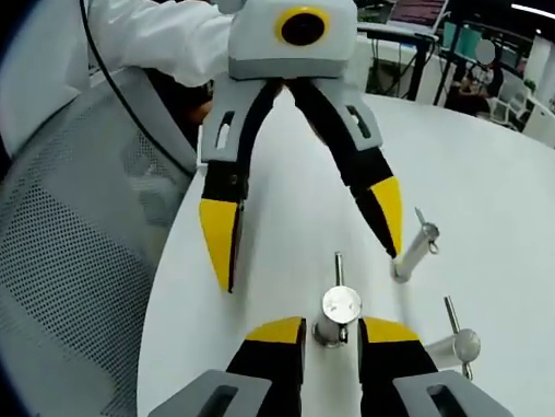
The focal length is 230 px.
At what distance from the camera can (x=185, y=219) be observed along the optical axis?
23.1 cm

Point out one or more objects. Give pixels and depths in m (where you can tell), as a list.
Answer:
- cotter pin (337, 269)
- short pin (417, 254): 0.137 m

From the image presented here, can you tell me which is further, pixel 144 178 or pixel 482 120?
pixel 482 120

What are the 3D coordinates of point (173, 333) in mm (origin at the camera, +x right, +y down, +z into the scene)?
(-87, 95, 152)

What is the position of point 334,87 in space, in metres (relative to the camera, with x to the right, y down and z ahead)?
(0.035, -0.082, 0.138)

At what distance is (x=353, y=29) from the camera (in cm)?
9.6

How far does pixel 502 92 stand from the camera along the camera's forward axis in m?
1.166

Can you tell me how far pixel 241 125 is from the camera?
0.126 metres

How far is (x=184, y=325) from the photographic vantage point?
0.513 ft

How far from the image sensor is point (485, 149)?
310 millimetres

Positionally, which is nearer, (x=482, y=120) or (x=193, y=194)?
(x=193, y=194)

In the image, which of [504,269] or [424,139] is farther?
[424,139]

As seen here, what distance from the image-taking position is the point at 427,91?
1.451m

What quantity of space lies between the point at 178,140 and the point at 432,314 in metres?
0.331

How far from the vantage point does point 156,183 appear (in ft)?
0.817

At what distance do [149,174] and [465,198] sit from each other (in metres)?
0.388

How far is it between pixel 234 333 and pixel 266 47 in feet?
0.603

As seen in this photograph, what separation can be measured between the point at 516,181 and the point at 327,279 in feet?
1.312
